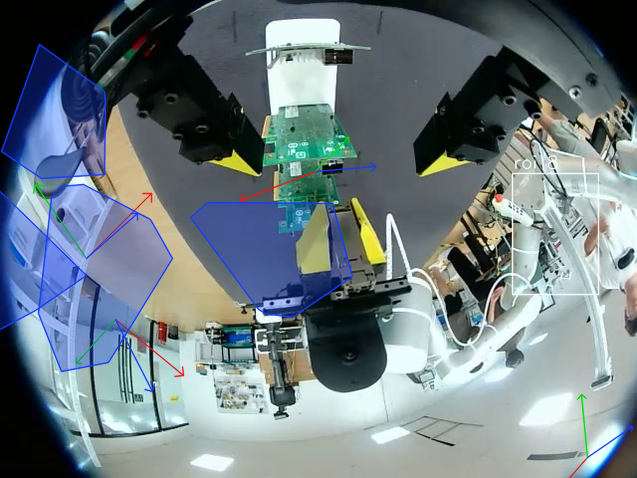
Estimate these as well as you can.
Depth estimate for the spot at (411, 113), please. 24.3 centimeters.
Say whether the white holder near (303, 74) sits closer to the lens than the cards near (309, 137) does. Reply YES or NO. NO.
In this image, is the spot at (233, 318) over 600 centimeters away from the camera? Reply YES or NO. NO.
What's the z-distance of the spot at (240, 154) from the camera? 7.8 centimeters.
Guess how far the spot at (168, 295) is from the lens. 201.6 centimeters.
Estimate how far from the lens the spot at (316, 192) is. 21.7 centimeters.
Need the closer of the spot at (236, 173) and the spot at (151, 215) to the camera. The spot at (236, 173).
